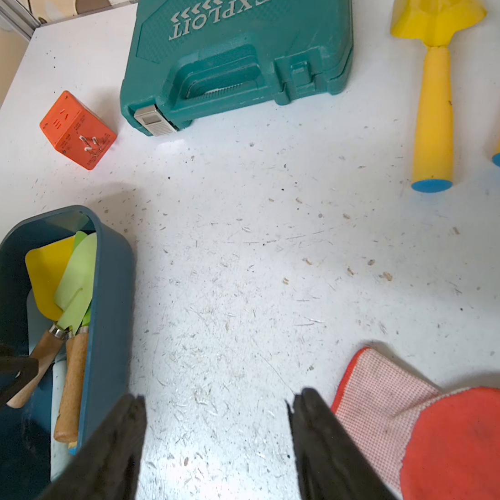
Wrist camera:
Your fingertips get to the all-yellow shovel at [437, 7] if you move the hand 178 millimeters right, 131 millimeters up and 234 millimeters forward.
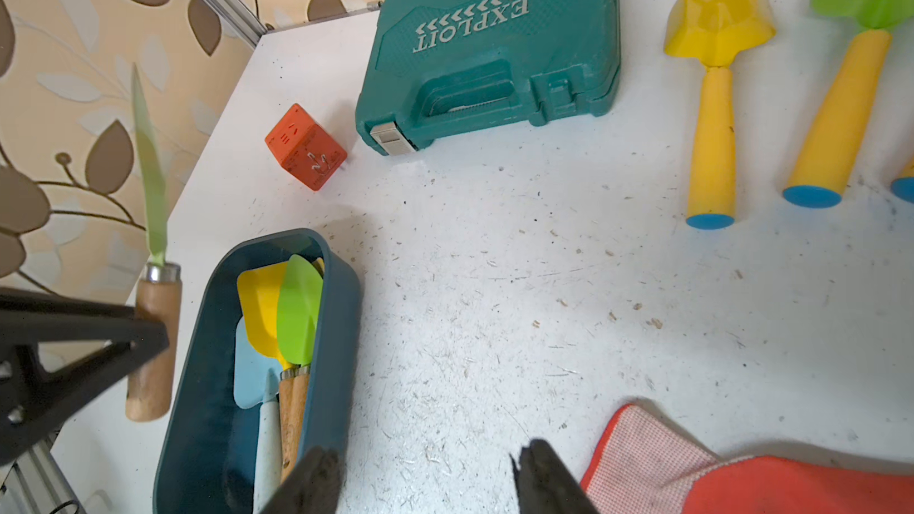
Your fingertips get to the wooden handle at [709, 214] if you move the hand 178 millimeters right, 5 millimeters up and 157 millimeters forward.
